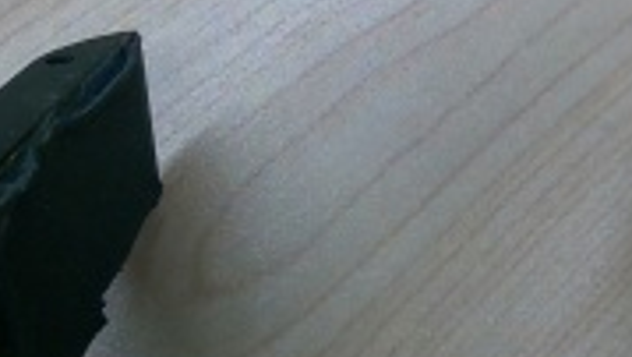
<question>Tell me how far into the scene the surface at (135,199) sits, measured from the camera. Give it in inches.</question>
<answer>3.7 inches.</answer>
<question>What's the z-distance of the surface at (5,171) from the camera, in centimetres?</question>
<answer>About 6.9 centimetres from the camera.</answer>
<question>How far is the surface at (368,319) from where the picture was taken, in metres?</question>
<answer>Looks like 0.097 metres.</answer>
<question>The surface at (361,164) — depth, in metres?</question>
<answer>Roughly 0.103 metres.</answer>
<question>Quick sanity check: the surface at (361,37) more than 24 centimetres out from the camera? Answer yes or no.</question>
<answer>no</answer>
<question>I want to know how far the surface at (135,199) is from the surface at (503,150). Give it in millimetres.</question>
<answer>roughly 47 millimetres</answer>
